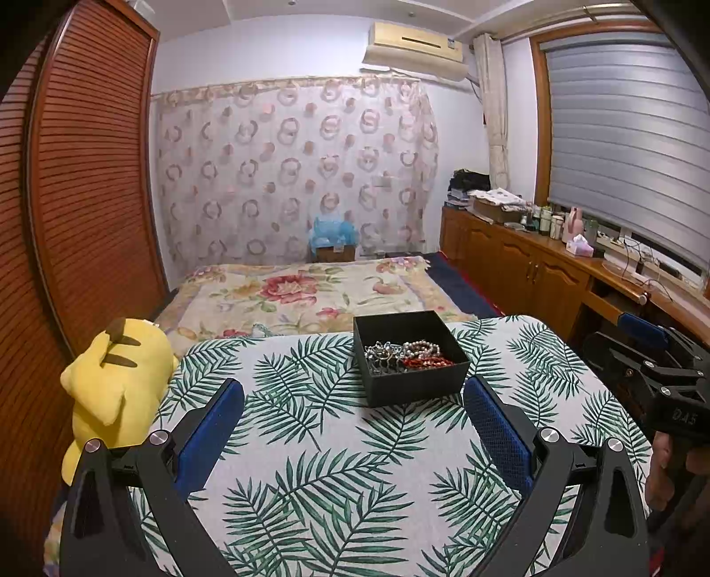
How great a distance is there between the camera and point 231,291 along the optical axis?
47.11 inches

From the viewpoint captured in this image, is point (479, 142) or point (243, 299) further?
point (479, 142)

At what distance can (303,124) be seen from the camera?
1.73 meters

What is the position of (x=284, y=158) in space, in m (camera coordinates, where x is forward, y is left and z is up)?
(1.831, 0.536, 1.096)

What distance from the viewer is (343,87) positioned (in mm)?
1639

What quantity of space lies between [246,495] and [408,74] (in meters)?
2.57

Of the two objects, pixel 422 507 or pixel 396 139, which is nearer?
pixel 422 507

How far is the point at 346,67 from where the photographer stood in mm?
1564

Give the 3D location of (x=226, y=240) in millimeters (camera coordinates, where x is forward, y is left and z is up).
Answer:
(2001, 1036, 494)

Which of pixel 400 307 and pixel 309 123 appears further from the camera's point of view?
pixel 309 123

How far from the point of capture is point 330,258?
2.00 m

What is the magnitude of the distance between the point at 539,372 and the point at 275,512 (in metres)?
0.41

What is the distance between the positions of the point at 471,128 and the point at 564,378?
2.43 metres

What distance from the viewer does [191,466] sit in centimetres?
6.2

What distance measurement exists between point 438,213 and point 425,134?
2.360 ft

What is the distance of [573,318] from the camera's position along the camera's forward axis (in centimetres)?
107.4

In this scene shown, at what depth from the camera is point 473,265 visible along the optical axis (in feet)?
6.36

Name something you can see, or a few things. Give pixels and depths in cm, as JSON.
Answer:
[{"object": "black box", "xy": [410, 357], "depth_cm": 37.0}, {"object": "leaf-print table", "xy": [337, 448], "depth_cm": 26.7}, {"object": "leaf-print bench", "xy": [310, 444], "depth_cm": 27.1}]
